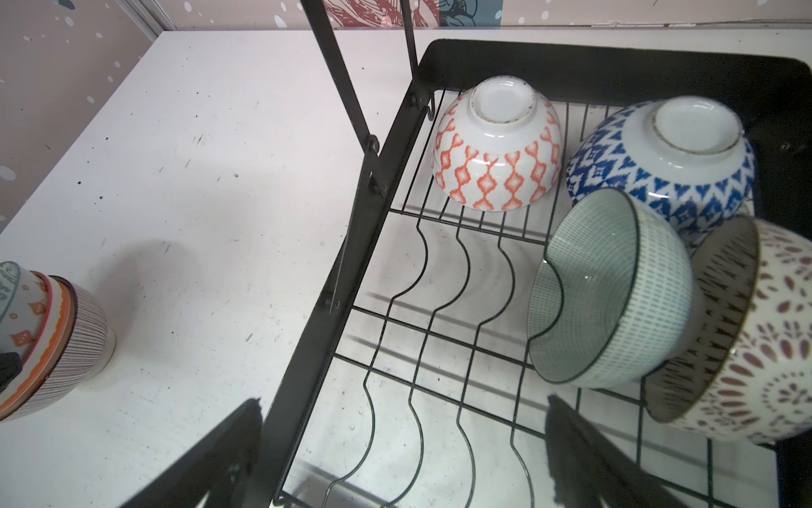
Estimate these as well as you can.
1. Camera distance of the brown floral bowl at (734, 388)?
11.5cm
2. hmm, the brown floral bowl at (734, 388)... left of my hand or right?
right
